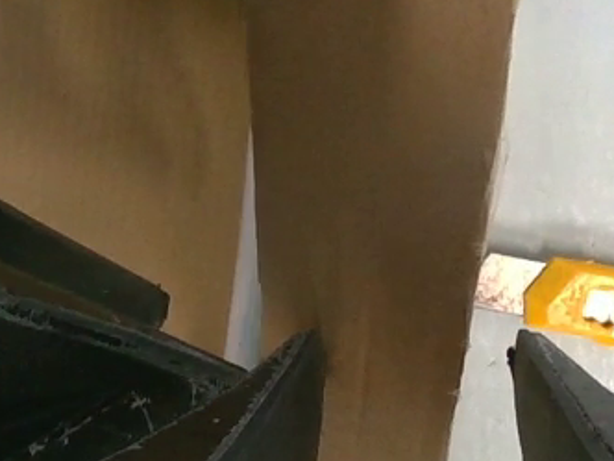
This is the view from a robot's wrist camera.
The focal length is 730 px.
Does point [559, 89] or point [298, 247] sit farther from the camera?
point [559, 89]
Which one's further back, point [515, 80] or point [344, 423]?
point [515, 80]
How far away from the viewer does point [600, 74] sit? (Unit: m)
0.203m
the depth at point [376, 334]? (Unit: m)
0.138m
